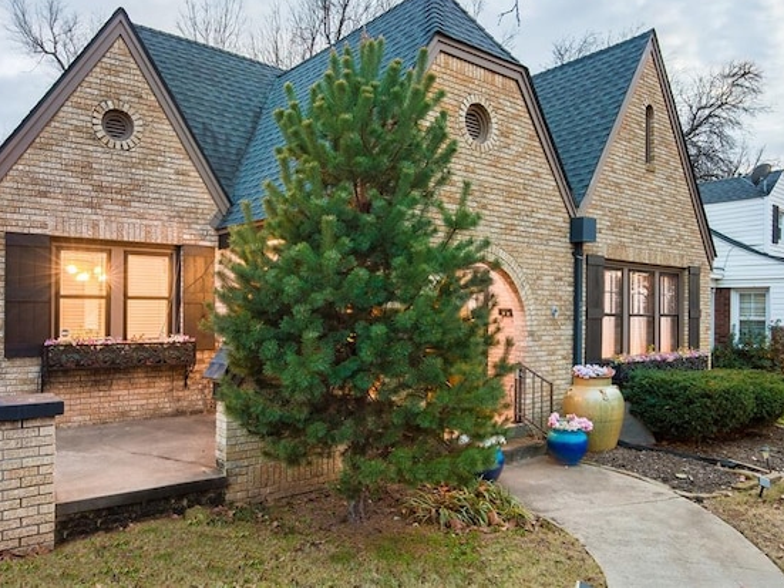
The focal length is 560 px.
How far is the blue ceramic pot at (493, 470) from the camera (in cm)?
609.6
